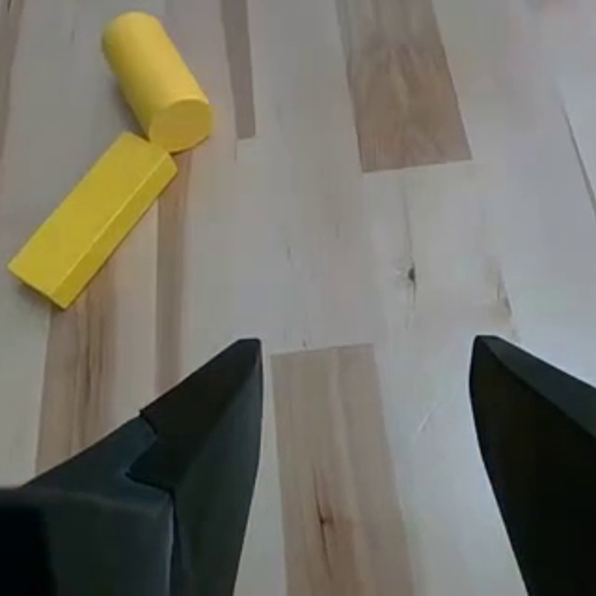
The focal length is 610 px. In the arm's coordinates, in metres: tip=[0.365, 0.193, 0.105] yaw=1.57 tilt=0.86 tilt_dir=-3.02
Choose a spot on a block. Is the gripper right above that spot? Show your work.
Block: pixel (60, 259)
Spot straight below the gripper: (379, 469)
Error right in the image ≈ -0.117 m
Error up in the image ≈ 0.076 m
Image right, in the arm's axes = (cos(yaw), sin(yaw)) = (cos(1.57), sin(1.57)) = (0.001, 1.000)
Image up, in the arm's axes = (-sin(yaw), cos(yaw)) = (-1.000, 0.001)
Move = error right * image right + error up * image up = -0.117 * (0.001, 1.000) + 0.076 * (-1.000, 0.001) = (-0.076, -0.117) m
Target = tip + move = (0.365, 0.193) + (-0.076, -0.117) = (0.289, 0.076) m
Length of the move = sqrt((-0.076)^2 + (-0.117)^2) = 0.140 m
Lined up (within 0.02 m)? 0.140 >= 0.02, so no
